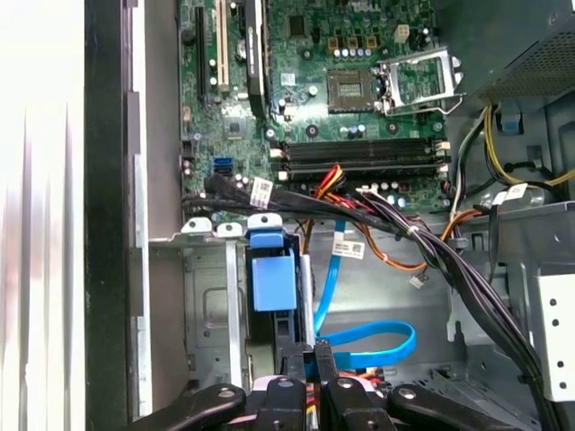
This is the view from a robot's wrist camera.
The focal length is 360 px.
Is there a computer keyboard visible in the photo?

No, there is no keyboard visible.

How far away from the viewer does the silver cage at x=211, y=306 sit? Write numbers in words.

Three hundred twenty-five millimetres.

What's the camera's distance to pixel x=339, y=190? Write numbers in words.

Two hundred ninety-seven millimetres.

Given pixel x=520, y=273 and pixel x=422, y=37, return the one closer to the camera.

Pixel x=520, y=273.

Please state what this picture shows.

The picture shows the inside of an open computer case, with a green circuit board, bundled cables and a black gripper at the bottom edge.

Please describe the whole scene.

An open metal computer case is viewed from above, with a green circuit board in its upper part and a thick bundle of mostly black cables running across the middle. Below the board are a bright blue plastic piece, a looped blue cable and bare metal surfaces. A black gripper reaches in from the bottom edge, and a bright, pale surface lies along the left side.

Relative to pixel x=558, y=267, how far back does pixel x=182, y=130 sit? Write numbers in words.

One hundred nineteen millimetres.

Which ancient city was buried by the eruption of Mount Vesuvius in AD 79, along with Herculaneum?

Pompeii

